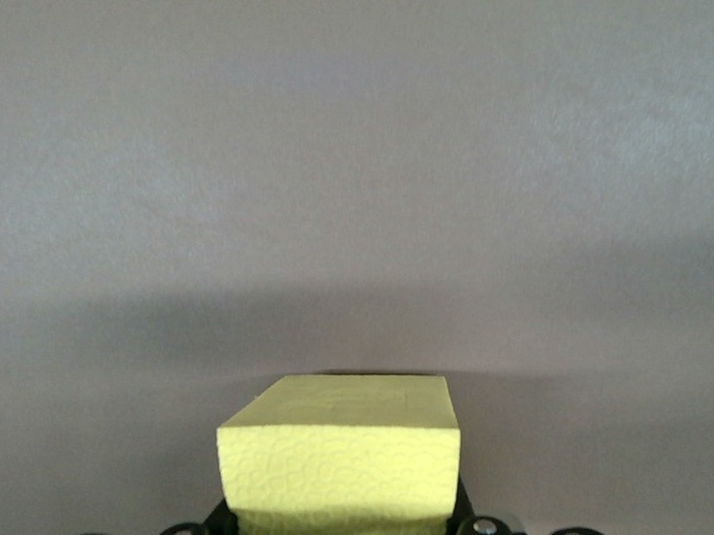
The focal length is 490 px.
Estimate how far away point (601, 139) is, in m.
0.171
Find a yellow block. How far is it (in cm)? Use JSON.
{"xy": [340, 465], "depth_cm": 11.6}
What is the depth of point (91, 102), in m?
0.191
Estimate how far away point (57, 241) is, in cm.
20.1
